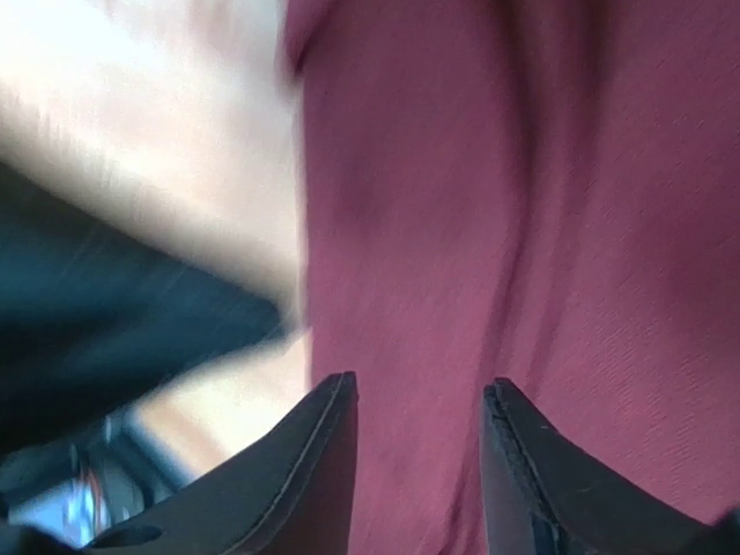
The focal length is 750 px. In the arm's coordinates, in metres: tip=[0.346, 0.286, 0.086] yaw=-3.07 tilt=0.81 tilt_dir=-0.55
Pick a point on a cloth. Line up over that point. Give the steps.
Cloth: pixel (604, 64)
Spot straight below the gripper: (592, 278)
Error right in the image ~ -0.001 m
Error up in the image ~ 0.055 m
Image right, in the arm's axes = (cos(yaw), sin(yaw)) = (cos(-3.07), sin(-3.07)) = (-0.997, -0.072)
Image up, in the arm's axes = (-sin(yaw), cos(yaw)) = (0.072, -0.997)
Move = error right * image right + error up * image up = -0.001 * (-0.997, -0.072) + 0.055 * (0.072, -0.997) = (0.005, -0.055) m
New position = tip + move = (0.346, 0.286) + (0.005, -0.055) = (0.351, 0.231) m
Distance to move = sqrt(0.005**2 + (-0.055)**2) = 0.055 m
Already lined up (within 0.02 m)? 0.055 >= 0.02, so no
